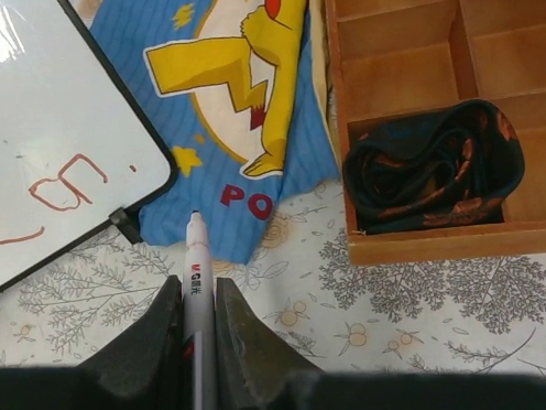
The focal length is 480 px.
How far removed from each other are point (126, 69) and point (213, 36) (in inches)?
3.37

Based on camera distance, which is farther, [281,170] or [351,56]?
[351,56]

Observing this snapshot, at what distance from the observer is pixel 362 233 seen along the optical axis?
300 millimetres

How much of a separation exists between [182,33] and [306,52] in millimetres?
130

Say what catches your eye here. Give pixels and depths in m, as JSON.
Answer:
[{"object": "white marker", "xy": [196, 265], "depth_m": 0.152}]

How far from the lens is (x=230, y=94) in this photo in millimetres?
407

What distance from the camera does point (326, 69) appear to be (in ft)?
1.176

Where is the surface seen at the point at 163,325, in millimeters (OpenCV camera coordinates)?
(-23, 26, 98)

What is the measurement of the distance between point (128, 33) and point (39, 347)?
300 mm

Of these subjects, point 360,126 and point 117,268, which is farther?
point 117,268

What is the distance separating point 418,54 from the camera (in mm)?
390

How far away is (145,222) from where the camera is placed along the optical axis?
0.345m

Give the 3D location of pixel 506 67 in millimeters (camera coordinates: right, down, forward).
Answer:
(166, -98, 373)

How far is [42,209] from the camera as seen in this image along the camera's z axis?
334 mm

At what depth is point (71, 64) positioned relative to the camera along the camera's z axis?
0.981ft

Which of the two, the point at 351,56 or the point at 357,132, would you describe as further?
the point at 351,56

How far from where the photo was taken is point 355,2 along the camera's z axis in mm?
419

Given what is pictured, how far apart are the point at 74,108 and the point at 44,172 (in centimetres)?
5.2
